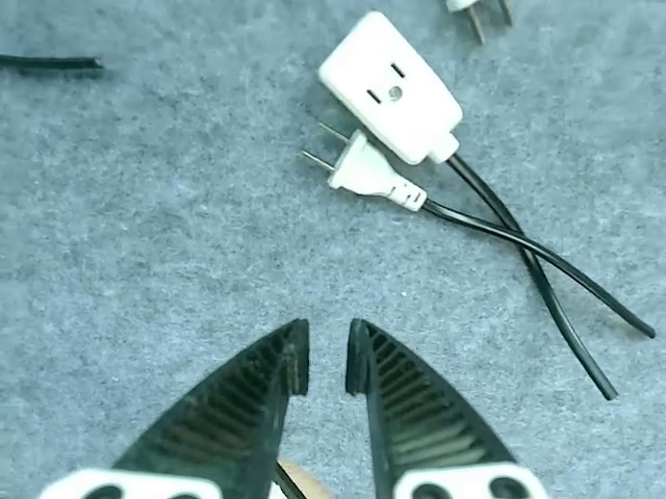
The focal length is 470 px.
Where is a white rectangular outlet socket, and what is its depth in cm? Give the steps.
Location: (376, 73)
Edges: (344, 40), (451, 146)
Size in the image = √((451 − 344)² + (146 − 40)²) = 151 px
Real size ≈ 5.5 cm
Depth = focal length × real size / size in the image = 470 × 5.5 / 151 = 17.1 cm
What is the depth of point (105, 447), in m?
0.228
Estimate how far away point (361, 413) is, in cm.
22.9
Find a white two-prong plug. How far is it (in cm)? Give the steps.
Location: (361, 171)
Edges: (347, 189), (381, 153)
Size in the image = √((381 − 347)² + (189 − 153)²) = 50 px
Real size ≈ 1.9 cm
Depth = focal length × real size / size in the image = 470 × 1.9 / 50 = 17.9 cm
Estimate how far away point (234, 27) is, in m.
0.175
